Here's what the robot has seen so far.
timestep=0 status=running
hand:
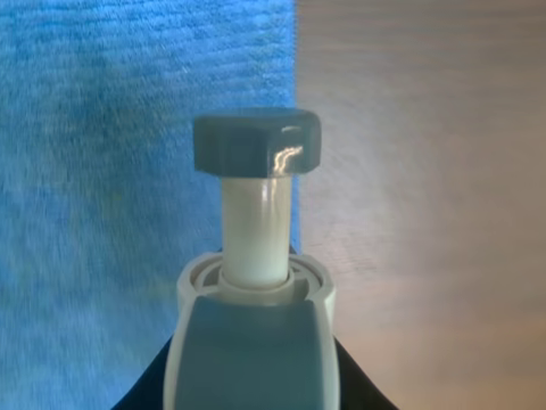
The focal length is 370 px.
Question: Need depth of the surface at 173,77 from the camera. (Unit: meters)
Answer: around 0.201 meters

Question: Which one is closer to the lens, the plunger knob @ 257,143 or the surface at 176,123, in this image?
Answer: the plunger knob @ 257,143

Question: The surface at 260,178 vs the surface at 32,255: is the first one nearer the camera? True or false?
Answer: true

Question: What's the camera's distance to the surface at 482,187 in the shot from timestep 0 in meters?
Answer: around 0.243 meters

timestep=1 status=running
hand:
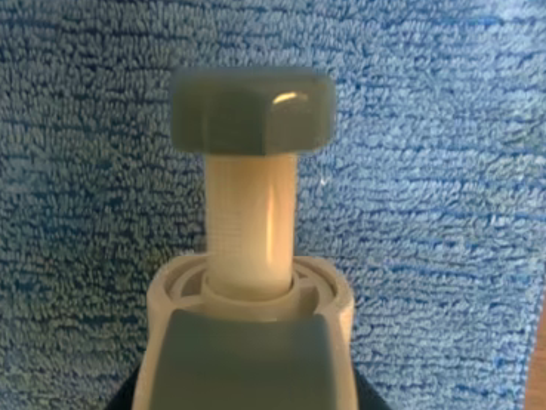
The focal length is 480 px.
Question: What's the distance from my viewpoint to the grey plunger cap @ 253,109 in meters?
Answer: around 0.070 meters

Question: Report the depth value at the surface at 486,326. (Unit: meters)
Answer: around 0.129 meters

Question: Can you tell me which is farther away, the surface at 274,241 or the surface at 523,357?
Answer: the surface at 523,357

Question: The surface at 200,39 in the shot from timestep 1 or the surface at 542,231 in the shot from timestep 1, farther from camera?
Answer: the surface at 542,231 in the shot from timestep 1

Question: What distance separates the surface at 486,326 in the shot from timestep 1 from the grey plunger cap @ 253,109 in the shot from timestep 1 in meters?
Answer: around 0.093 meters

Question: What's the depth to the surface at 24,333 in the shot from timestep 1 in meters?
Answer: around 0.111 meters

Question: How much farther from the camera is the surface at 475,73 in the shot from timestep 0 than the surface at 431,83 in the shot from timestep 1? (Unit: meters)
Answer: 0.118 meters

